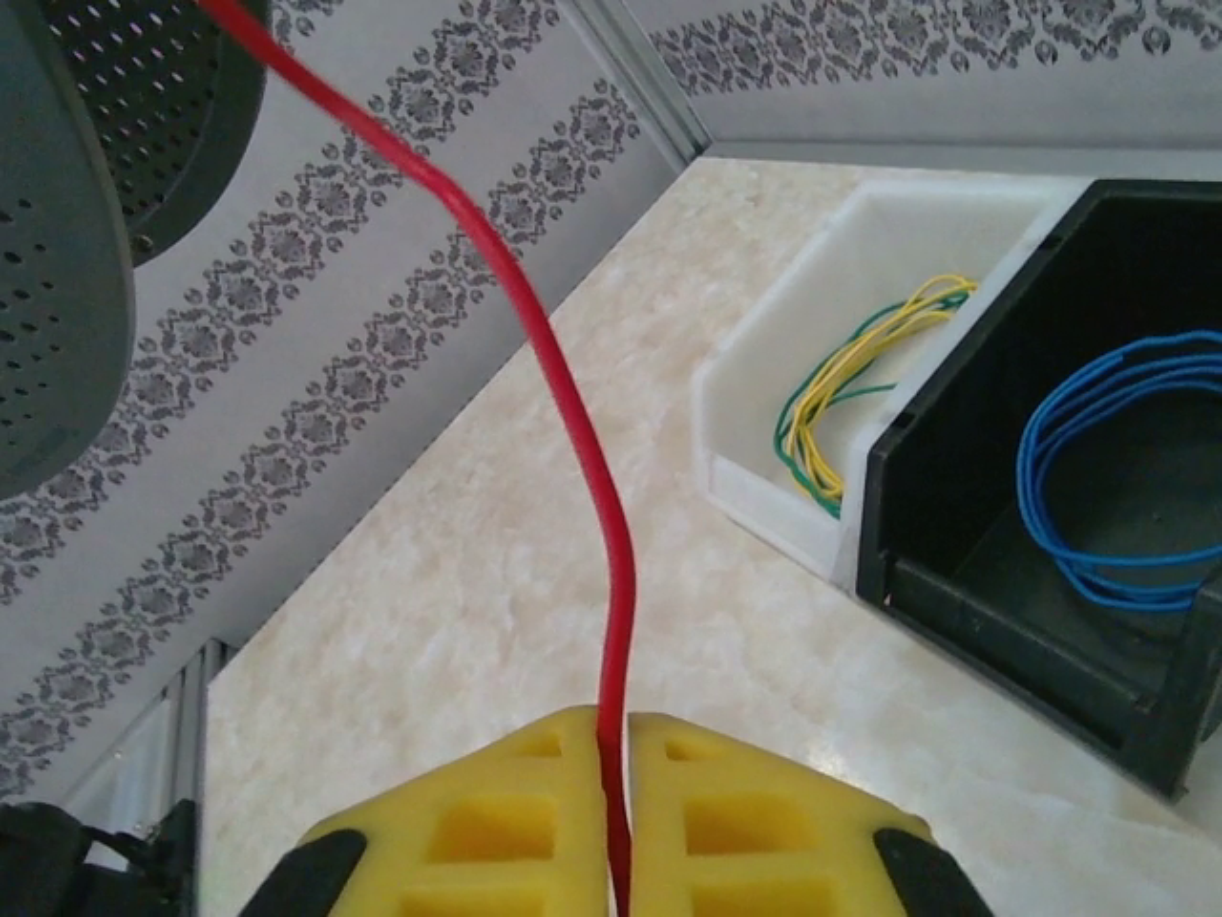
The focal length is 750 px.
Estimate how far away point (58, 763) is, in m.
0.77
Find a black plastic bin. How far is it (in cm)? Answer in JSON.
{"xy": [1127, 272], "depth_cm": 29.4}
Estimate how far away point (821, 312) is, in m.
0.39
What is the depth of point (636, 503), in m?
0.48
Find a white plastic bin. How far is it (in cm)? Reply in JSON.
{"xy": [898, 234], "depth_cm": 38.5}
